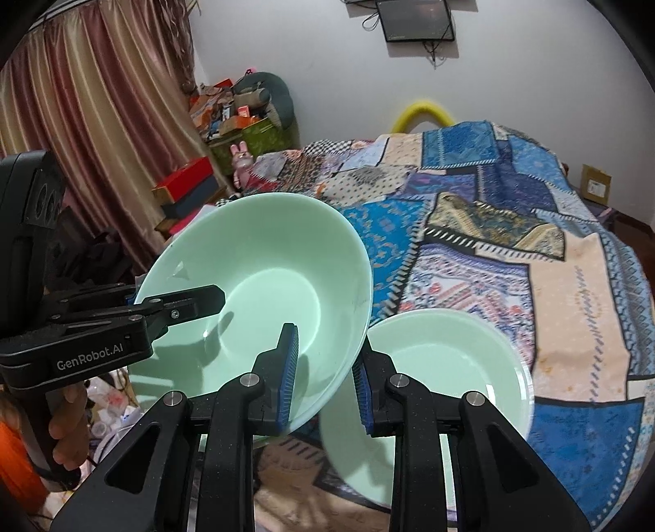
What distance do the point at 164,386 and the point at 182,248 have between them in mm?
93

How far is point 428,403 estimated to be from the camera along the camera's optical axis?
6.3 cm

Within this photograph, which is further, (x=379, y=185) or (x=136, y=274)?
(x=136, y=274)

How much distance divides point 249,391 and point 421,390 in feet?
0.176

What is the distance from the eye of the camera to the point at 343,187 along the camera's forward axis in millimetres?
657

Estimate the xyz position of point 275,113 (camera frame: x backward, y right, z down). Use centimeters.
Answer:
(-144.8, -30.6, -106.7)

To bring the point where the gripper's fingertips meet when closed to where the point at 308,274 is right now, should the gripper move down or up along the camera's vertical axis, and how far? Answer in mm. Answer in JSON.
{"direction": "up", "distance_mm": 35}

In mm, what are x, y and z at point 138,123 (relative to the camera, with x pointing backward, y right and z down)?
(-1143, -1223, -993)

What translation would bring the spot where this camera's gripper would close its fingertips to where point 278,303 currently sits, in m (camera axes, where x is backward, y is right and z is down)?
(-0.027, -0.027, -0.017)

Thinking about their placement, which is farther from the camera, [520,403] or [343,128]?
[343,128]

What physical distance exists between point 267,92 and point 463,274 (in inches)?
68.10

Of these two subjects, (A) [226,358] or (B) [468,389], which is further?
(B) [468,389]

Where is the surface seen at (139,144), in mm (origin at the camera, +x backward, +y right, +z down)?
(-1191, -1191, -841)

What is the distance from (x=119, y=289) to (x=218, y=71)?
7.362 feet

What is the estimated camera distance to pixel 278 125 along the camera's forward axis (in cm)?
150.7

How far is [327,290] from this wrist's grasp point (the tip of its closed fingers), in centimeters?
2.8

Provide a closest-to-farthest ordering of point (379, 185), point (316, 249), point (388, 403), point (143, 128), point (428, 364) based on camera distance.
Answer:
point (388, 403)
point (316, 249)
point (428, 364)
point (379, 185)
point (143, 128)

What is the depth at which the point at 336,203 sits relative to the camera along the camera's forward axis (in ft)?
2.178

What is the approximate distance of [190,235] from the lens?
0.511 ft

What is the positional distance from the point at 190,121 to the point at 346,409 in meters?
1.947

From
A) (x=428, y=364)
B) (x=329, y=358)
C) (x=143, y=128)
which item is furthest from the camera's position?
(x=143, y=128)

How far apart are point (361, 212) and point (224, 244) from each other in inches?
12.55

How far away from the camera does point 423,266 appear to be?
1.013ft

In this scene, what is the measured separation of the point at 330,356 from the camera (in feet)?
0.386

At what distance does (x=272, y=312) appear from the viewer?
0.511 ft

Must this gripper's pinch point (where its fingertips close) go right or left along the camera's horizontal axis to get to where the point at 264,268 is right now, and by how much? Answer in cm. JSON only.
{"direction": "left", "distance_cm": 3.9}

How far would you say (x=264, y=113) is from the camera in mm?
1486
